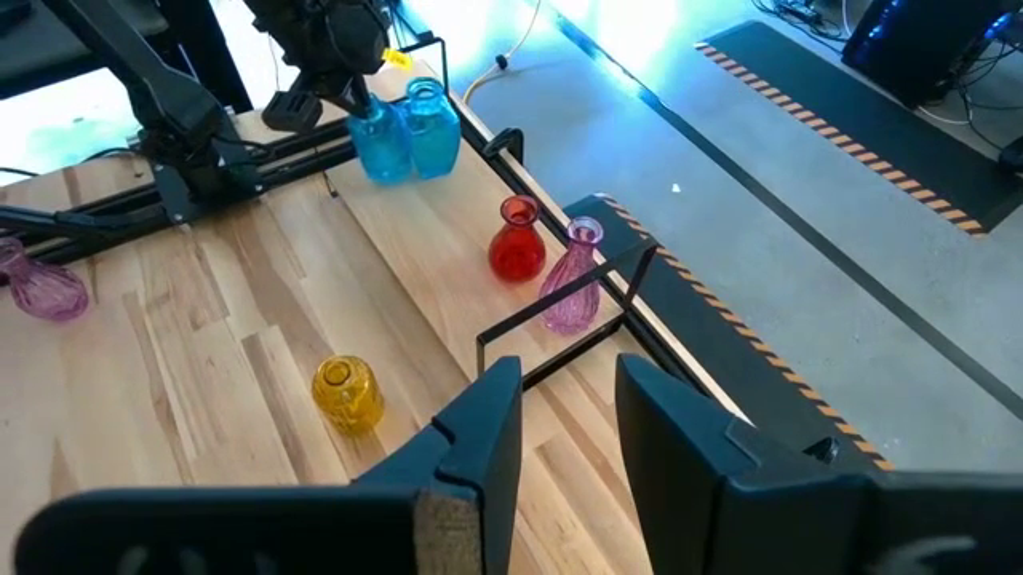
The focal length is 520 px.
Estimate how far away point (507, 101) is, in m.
2.260
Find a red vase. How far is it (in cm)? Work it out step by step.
Pixel: (517, 248)
Edge pixels: (494, 238), (541, 238)
Span in pixels = 541 - 494 = 47 px
True span ≈ 5.2 cm
Depth = focal length · true span / span in pixels = 520 · 5.2 / 47 = 57.5 cm
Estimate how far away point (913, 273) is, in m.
1.821
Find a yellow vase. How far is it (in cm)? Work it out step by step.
Pixel: (346, 392)
Edge pixels: (325, 412), (372, 376)
Span in pixels = √((372 - 325)² + (412 - 376)²) = 59 px
True span ≈ 5.5 cm
Depth = focal length · true span / span in pixels = 520 · 5.5 / 59 = 48.5 cm
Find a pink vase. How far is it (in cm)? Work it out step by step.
Pixel: (48, 289)
Edge pixels: (21, 309), (47, 265)
Span in pixels = √((47 - 21)² + (309 - 265)²) = 51 px
True span ≈ 5.5 cm
Depth = focal length · true span / span in pixels = 520 · 5.5 / 51 = 56.1 cm
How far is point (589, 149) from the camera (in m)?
2.110
